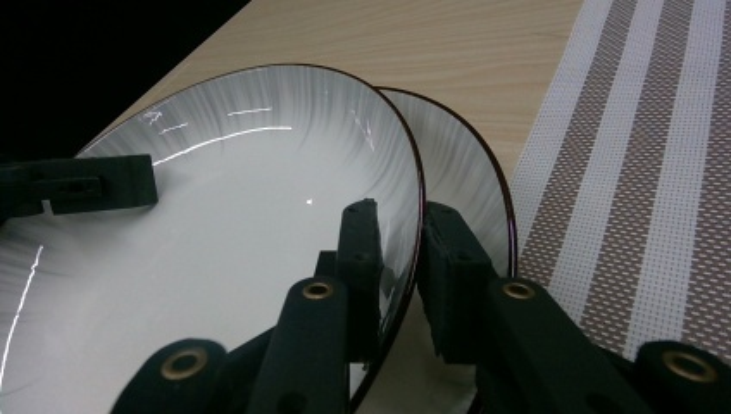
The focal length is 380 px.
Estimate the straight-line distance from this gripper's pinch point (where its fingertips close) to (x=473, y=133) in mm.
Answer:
35

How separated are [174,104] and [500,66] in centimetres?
17.3

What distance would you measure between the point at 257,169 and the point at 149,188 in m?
0.05

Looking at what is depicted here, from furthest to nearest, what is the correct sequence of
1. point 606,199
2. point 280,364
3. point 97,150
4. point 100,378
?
point 97,150 > point 100,378 > point 606,199 > point 280,364

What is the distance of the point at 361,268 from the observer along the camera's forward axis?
7.3 centimetres

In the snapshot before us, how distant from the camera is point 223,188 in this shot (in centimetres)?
18.9

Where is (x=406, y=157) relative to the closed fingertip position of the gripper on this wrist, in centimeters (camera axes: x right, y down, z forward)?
(0.4, -2.2, 0.3)

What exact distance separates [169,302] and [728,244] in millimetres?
212

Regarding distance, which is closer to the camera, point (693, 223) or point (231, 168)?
point (693, 223)

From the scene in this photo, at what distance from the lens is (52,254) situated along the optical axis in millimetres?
178

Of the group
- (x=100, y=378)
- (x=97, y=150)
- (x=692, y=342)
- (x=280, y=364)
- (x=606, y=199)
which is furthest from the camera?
(x=97, y=150)

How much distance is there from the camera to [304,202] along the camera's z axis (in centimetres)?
17.1

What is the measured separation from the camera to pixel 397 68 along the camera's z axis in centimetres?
25.1

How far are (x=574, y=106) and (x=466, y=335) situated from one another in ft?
0.45

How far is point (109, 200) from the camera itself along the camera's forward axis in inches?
6.69

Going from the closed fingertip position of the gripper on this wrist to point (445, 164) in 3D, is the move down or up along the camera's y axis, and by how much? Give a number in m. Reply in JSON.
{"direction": "up", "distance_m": 0.020}

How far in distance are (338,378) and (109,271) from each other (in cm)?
18.5

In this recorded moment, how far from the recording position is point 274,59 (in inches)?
13.95

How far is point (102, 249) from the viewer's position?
188mm

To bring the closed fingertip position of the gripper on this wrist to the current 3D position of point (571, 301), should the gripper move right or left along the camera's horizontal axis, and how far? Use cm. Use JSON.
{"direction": "right", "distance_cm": 5.5}

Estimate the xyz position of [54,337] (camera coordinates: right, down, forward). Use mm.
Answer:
(-142, 60, 170)

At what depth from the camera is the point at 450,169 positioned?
0.385ft

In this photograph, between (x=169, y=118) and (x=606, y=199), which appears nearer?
(x=606, y=199)

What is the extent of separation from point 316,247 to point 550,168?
10.1 centimetres

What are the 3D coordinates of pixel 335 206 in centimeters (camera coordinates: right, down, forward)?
(-1.3, 0.0, 16.2)

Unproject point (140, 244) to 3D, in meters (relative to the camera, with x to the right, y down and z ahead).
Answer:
(-0.114, 0.019, 0.189)

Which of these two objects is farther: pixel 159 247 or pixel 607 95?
pixel 159 247
